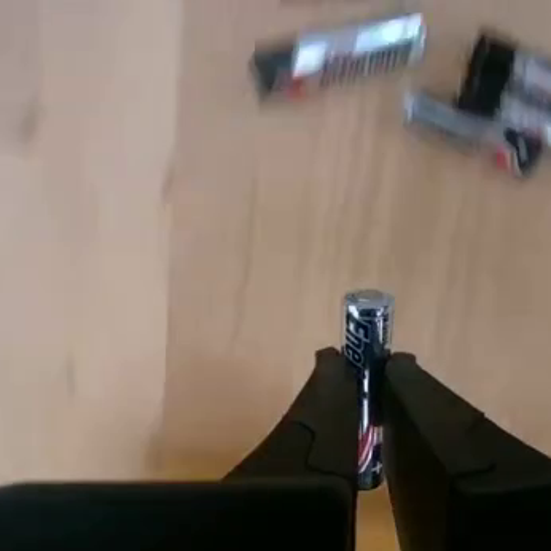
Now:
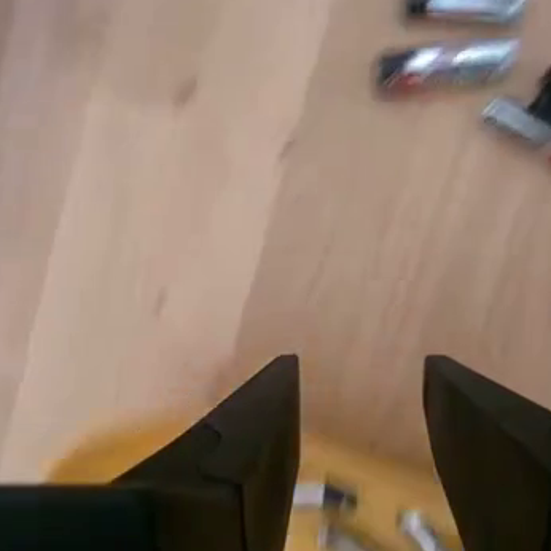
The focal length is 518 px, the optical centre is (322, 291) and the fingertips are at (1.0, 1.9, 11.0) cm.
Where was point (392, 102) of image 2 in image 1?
[284, 104]
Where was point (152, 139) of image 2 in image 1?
[2, 184]
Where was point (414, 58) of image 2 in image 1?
[301, 51]
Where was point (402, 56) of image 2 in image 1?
[285, 51]
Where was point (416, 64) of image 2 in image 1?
[305, 58]
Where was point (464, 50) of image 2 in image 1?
[361, 33]
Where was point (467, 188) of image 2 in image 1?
[392, 201]
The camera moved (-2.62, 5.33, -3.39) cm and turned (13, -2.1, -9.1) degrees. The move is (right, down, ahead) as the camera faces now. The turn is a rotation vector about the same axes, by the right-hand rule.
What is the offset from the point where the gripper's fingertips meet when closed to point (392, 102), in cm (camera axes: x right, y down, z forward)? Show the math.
In image 1: (284, 104)
Lens distortion: small
Without the rotation = (284, 104) rotated by (-13, 2.1, 9.1) degrees = (324, 227)
Disparity in y = 227 − 102 = 125 px
Pixels from centre = 227 − 291 = -64 px
Depth = (focal length × move down − pixels from centre × move ahead) / disparity = (518 × 5.33 − (-64) × (-3.39)) / 125 = (2760.94 − 216.96) / 125 = 2543.98 / 125 = 20.4 cm
Right of the camera = (x − centre x) × depth / focal length = (392 − 322) × 20.4 / 518 = 2.8 cm
Down from the camera = (y − centre y) × depth / focal length = (102 − 291) × 20.4 / 518 = -7.4 cm
Offset = (right, down, depth) − fingertips = (2.8, -7.4, 20.4) − (1.0, 1.9, 11.0) = (1.8, -9.3, 9.4) cm
Between the fingers? no
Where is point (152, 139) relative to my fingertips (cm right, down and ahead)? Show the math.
In image 1: (2, 184)
Lens distortion: small
Without the rotation = (2, 184) rotated by (-13, 2.1, 9.1) degrees = (47, 258)
Disparity in y = 258 − 139 = 119 px
Pixels from centre = 258 − 291 = -33 px
Depth = (focal length × move down − pixels from centre × move ahead) / disparity = (518 × 5.33 − (-33) × (-3.39)) / 119 = (2760.94 − 111.87) / 119 = 2649.07 / 119 = 22.3 cm
Right of the camera = (x − centre x) × depth / focal length = (152 − 322) × 22.3 / 518 = -7.3 cm
Down from the camera = (y − centre y) × depth / focal length = (139 − 291) × 22.3 / 518 = -6.5 cm
Offset = (right, down, depth) − fingertips = (-7.3, -6.5, 22.3) − (1.0, 1.9, 11.0) = (-8.3, -8.4, 11.3) cm
Between the fingers? no
